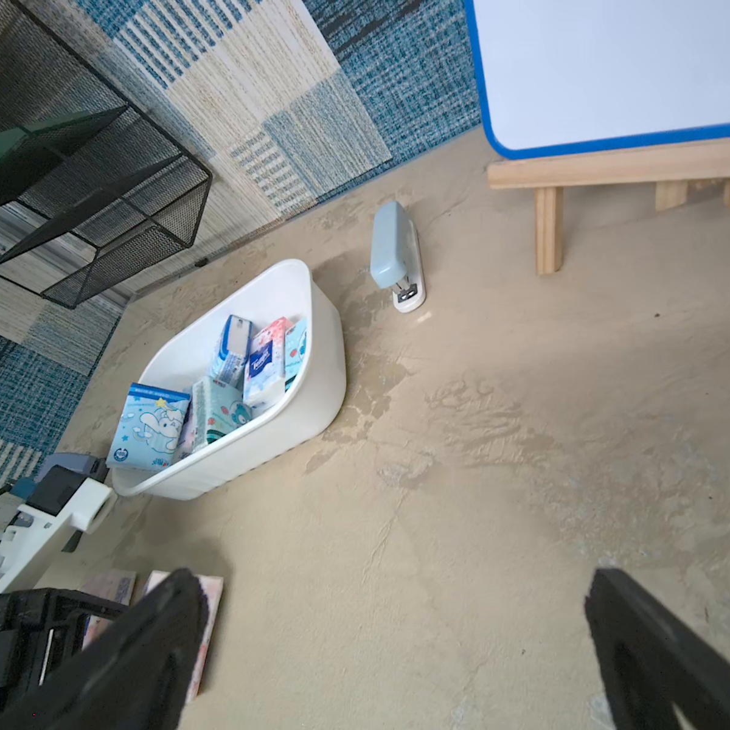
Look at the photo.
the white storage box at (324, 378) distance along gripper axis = 22.8 cm.
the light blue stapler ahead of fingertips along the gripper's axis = 26.9 cm.
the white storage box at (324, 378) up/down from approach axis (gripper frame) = Down 7.2 cm.
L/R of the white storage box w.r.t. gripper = Left.
